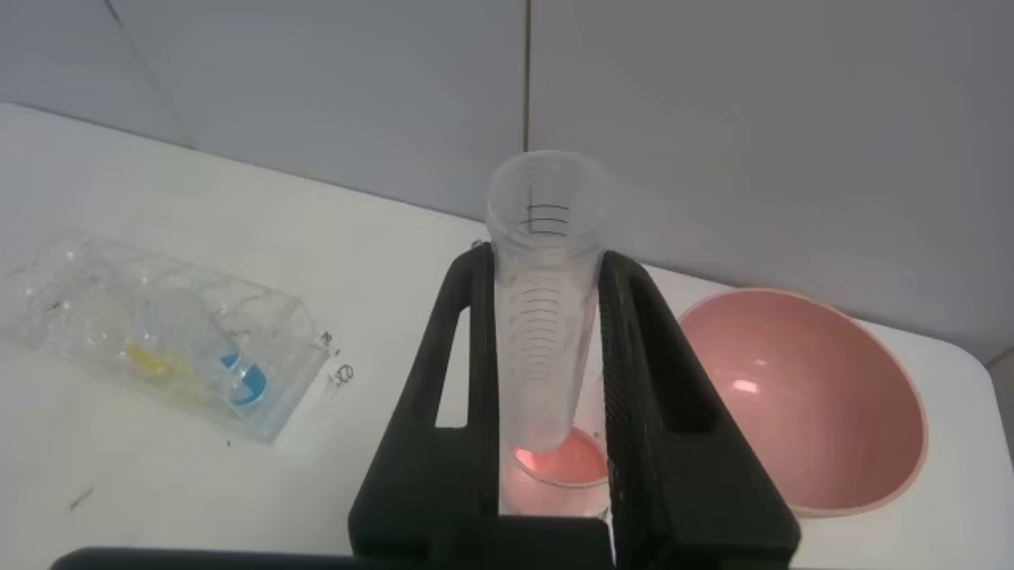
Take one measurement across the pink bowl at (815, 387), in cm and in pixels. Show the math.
Actual size ≈ 14.5 cm
Edge pixels: (754, 291), (886, 502)
Size in the image = √((886 − 754)² + (502 − 291)²) = 249 px
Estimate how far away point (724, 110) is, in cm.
33.5
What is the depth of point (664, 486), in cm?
7.1
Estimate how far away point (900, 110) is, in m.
0.299
